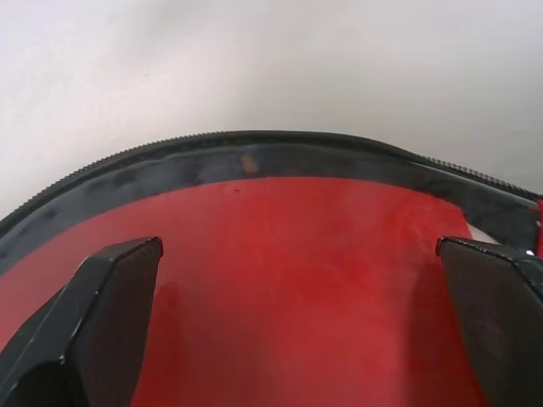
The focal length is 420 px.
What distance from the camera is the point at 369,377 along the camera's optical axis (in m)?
0.091

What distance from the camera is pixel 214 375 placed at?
92 millimetres

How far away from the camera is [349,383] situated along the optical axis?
0.299 feet

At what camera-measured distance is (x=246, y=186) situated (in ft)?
0.423

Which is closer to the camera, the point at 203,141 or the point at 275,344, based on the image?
the point at 275,344

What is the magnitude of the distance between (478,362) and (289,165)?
0.075 metres

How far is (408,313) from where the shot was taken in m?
0.098

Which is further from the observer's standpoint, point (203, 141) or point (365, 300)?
point (203, 141)

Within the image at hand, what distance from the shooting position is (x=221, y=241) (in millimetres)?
115

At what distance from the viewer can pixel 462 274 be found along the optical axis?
9.0 cm

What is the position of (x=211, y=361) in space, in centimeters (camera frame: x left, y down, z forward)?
(1.3, 3.5, 9.4)

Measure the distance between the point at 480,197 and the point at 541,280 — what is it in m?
0.052

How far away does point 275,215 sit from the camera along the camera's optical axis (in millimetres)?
119

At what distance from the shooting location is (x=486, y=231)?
110mm

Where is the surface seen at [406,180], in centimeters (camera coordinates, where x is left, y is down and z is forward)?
(-3.9, -0.7, 12.3)

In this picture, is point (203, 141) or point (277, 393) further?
point (203, 141)

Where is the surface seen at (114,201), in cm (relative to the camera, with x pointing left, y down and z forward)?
(4.9, -0.1, 13.2)

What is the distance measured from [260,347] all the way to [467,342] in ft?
0.146

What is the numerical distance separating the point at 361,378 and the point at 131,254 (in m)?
0.056

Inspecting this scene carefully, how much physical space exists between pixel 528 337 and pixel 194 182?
9.6cm
